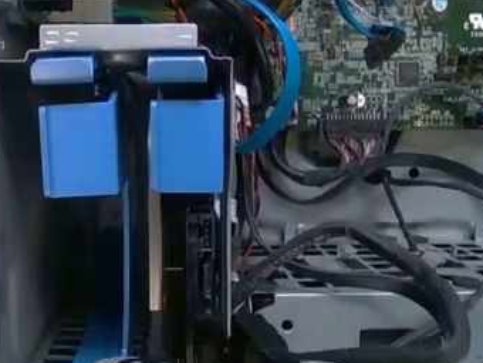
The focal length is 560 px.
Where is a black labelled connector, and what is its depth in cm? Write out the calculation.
Location: (388, 39)
Edge pixels: (378, 64), (390, 26)
Size in pixels = sqrt((390 - 378)^2 + (64 - 26)^2) = 40 px
Physical size: about 1.9 cm
Distance from the camera = focal length * physical size / size in pixels = 560 * 1.9 / 40 = 26.6 cm
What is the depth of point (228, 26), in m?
0.22
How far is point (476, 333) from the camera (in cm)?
21.9
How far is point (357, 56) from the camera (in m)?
0.29
